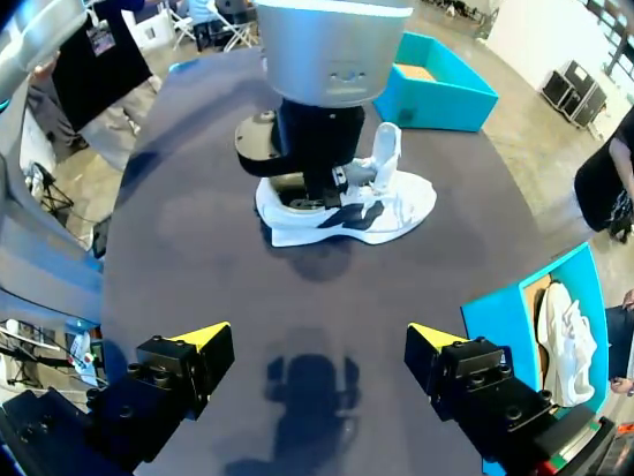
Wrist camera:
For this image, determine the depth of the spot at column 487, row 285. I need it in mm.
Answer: Roughly 360 mm from the viewpoint.
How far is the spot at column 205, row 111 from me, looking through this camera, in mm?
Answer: Its depth is about 519 mm.
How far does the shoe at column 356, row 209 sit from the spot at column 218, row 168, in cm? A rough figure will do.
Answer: Approximately 29 cm.
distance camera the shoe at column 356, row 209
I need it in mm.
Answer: About 324 mm.
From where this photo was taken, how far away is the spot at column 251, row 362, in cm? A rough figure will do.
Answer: That's 30 cm.
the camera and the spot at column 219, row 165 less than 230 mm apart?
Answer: no
